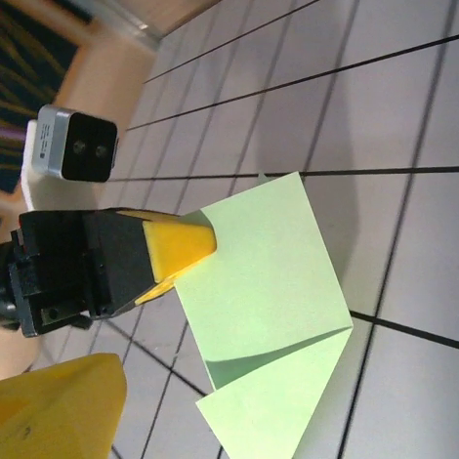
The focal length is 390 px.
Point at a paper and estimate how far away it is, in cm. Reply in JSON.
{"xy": [264, 303], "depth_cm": 22.1}
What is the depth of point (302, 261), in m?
0.218
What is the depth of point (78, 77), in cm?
72.7
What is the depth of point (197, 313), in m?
0.228
